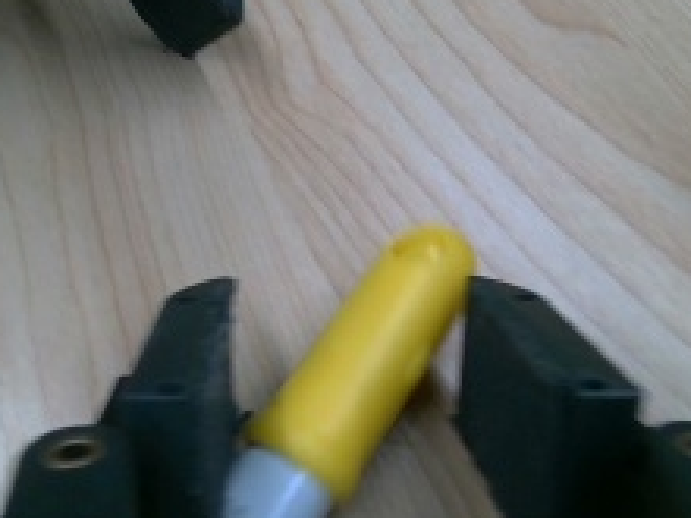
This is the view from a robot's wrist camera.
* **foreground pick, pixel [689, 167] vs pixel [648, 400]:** pixel [648, 400]
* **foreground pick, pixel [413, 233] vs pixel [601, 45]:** pixel [413, 233]
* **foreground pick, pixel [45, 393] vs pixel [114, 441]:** pixel [114, 441]
